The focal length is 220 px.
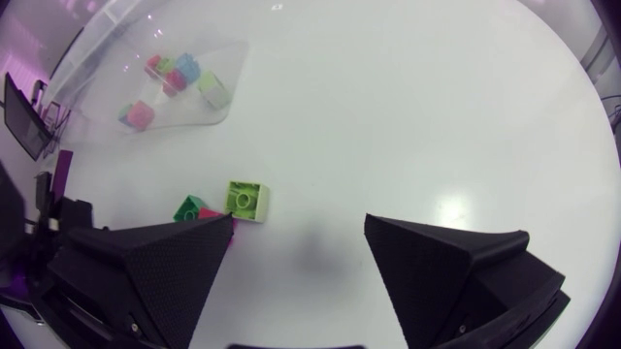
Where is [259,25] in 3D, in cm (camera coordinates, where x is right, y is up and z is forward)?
(-6.4, 21.1, 28.7)

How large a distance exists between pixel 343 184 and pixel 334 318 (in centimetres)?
11.6

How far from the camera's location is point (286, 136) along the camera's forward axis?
21.2 centimetres

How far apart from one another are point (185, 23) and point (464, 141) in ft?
1.771

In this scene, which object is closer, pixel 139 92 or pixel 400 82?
pixel 400 82

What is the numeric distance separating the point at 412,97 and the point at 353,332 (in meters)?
0.224

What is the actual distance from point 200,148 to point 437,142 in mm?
246

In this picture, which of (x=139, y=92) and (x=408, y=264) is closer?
(x=408, y=264)

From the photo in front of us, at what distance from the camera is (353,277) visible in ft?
0.517

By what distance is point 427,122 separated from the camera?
0.184 m

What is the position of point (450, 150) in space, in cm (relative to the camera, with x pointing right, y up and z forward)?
(13.7, 1.2, 17.0)

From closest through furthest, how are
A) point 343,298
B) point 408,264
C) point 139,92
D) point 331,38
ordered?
point 408,264 → point 343,298 → point 331,38 → point 139,92

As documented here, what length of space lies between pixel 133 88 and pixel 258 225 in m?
0.345

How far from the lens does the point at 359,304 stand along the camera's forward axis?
14.8cm

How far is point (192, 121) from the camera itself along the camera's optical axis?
0.817ft

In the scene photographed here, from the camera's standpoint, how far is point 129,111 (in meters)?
0.250

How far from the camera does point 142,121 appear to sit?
0.263 m

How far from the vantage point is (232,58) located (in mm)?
272

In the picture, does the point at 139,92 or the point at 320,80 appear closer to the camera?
the point at 320,80

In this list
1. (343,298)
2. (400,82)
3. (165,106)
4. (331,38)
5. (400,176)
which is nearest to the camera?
(343,298)

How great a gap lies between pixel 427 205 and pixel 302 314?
0.140m

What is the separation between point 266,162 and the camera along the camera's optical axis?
8.17 inches

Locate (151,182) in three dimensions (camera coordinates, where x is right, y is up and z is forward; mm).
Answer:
(-193, -25, 237)
